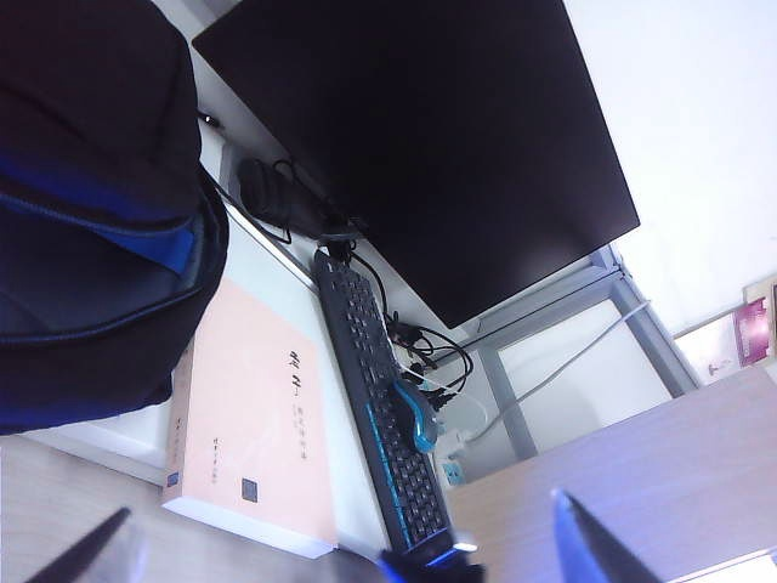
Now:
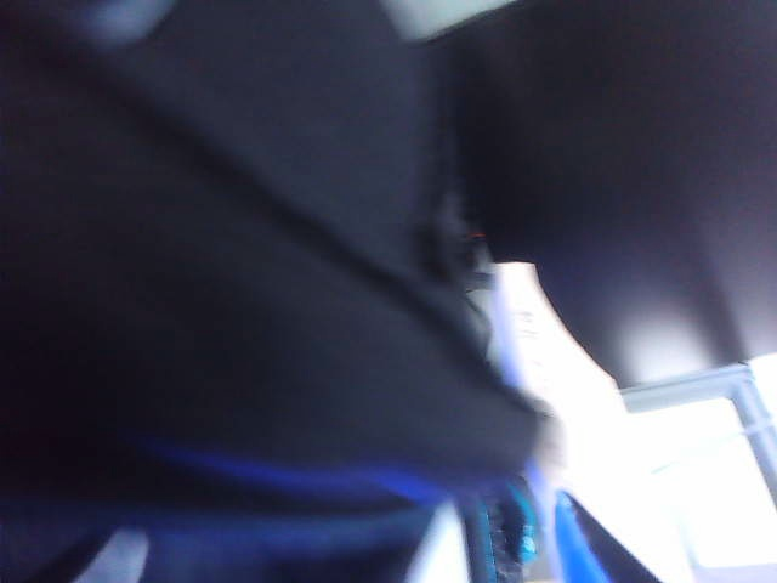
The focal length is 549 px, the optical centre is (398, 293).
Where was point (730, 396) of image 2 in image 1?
[609, 293]
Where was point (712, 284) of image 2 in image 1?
[529, 187]
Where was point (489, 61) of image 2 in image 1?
[269, 32]
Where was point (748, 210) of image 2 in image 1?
[526, 115]
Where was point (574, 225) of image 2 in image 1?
[396, 159]
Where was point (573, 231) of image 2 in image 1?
[397, 164]
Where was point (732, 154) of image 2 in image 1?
[491, 70]
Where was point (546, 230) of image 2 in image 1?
[376, 168]
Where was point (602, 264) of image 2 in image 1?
[434, 189]
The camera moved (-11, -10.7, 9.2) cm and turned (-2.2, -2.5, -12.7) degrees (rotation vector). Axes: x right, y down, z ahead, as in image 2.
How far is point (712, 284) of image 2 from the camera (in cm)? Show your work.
In image 1: (529, 187)
Lens distortion: small
Without the rotation = (529, 187) rotated by (2.2, 2.5, 12.7) degrees = (578, 198)
Parallax in x = 578 - 712 = -134 px
Pixels from centre = 578 - 398 = 180 px
Depth = (focal length * move right - pixels from centre * move ahead) / parallax = (549 * (-11) - 180 * 9.2) / (-134) = (-6039 - 1656) / (-134) = -7695 / (-134) = 57.4 cm
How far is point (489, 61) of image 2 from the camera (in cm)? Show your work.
In image 1: (269, 32)
Lens distortion: small
Without the rotation = (269, 32) rotated by (2.2, 2.5, 12.7) degrees = (355, -12)
Parallax in x = 355 - 489 = -134 px
Pixels from centre = 355 - 398 = -43 px
Depth = (focal length * move right - pixels from centre * move ahead) / parallax = (549 * (-11) - (-43) * 9.2) / (-134) = (-6039 - (-395.6)) / (-134) = -5643.4 / (-134) = 42.1 cm
